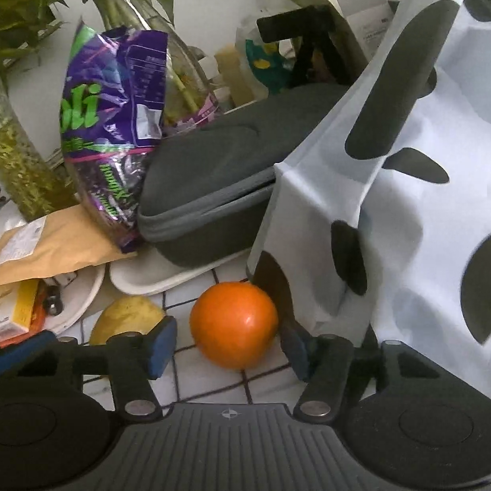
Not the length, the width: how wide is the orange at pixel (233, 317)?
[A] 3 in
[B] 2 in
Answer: B
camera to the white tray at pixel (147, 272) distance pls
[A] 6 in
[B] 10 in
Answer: B
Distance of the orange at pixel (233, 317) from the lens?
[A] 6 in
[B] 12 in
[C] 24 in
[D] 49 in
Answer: A
